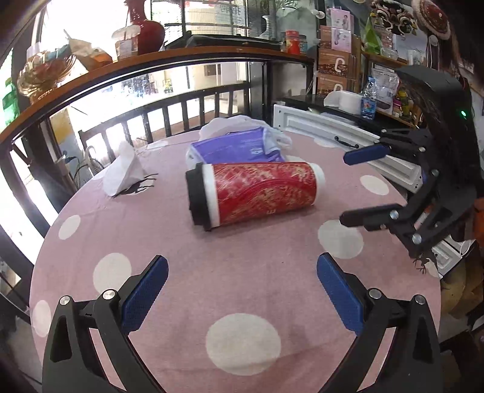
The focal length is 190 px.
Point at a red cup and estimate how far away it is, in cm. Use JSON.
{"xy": [226, 194], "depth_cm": 20.6}
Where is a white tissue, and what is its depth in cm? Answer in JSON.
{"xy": [126, 171], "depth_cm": 30.2}
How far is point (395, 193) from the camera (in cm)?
29.5
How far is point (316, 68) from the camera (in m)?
0.86
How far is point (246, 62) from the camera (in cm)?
116.9
